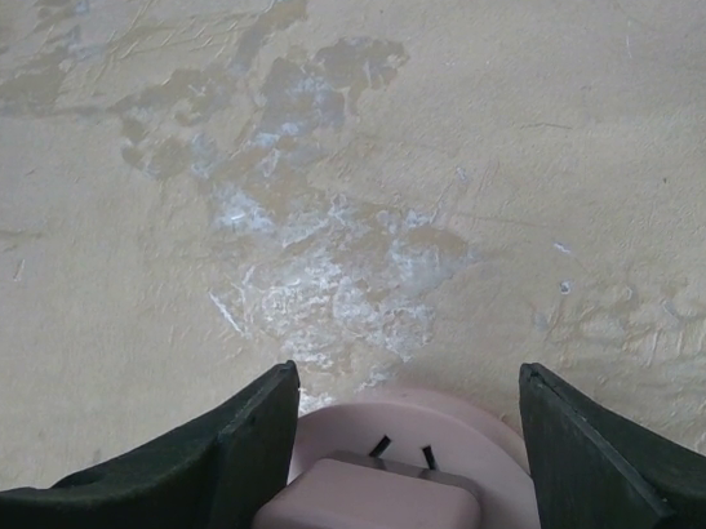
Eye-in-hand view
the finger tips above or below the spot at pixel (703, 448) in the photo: Above.
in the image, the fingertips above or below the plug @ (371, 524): Above.
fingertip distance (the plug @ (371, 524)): 4.6 centimeters.
